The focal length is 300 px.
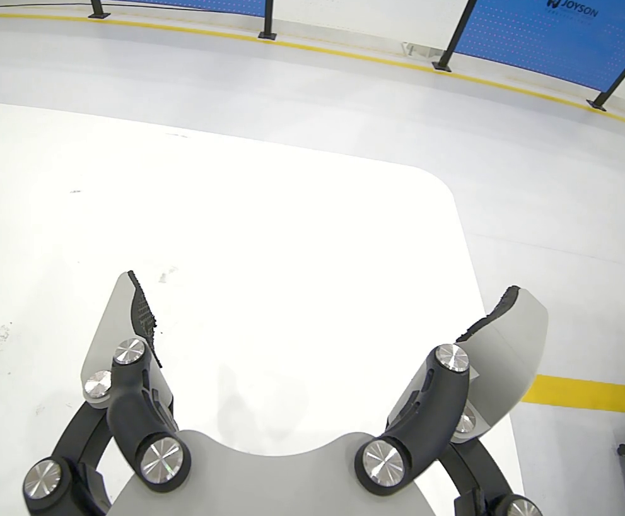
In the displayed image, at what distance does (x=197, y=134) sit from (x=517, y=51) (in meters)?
3.053

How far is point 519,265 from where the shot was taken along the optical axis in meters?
1.338

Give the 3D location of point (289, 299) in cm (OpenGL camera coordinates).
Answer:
(-2.5, -4.0, -27.5)

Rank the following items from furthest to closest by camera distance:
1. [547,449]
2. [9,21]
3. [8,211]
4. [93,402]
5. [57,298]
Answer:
[9,21]
[547,449]
[8,211]
[57,298]
[93,402]

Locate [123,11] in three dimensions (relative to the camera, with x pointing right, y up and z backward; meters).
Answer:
(-1.516, 1.988, -2.199)

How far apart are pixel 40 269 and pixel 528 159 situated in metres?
2.329

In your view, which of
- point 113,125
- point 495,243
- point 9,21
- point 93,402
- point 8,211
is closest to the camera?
point 93,402

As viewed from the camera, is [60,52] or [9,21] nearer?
[60,52]

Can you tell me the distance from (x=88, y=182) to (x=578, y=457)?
1425mm

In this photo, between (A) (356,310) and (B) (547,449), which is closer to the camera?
(A) (356,310)

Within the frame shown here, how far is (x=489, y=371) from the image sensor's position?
0.081 meters

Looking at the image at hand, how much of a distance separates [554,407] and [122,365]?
52.64 inches

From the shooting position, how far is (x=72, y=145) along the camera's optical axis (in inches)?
14.00

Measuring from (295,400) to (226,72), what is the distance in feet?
7.046

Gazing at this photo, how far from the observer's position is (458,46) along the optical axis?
7.842 ft

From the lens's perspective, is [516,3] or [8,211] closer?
[8,211]

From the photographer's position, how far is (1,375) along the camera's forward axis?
7.86 inches

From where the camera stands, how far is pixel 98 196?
1.027ft

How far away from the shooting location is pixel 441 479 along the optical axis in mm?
211

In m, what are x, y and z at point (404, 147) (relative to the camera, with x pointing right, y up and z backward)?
(0.490, 0.600, -1.690)

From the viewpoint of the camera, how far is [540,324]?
3.32 inches

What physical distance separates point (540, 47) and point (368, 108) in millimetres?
1714

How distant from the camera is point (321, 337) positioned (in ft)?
0.849
